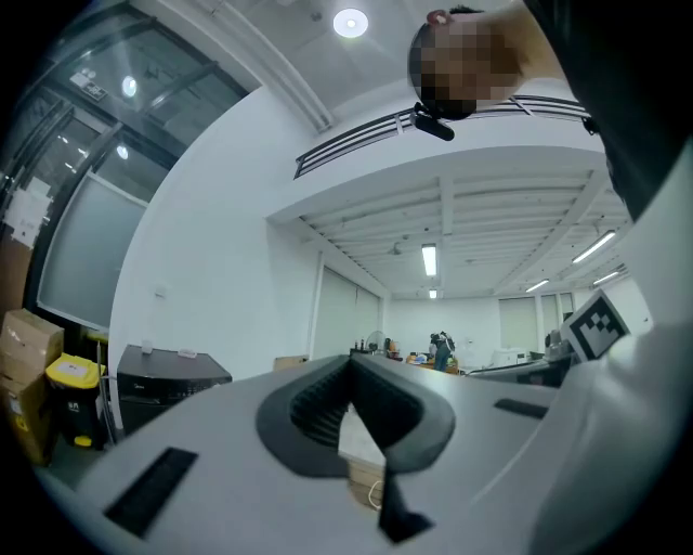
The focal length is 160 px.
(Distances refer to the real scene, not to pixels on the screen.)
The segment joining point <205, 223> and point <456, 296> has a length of 6.40 metres.
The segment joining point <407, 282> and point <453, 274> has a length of 1.27 metres.
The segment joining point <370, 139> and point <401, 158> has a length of 0.84 metres.
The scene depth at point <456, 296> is 4.98 metres.
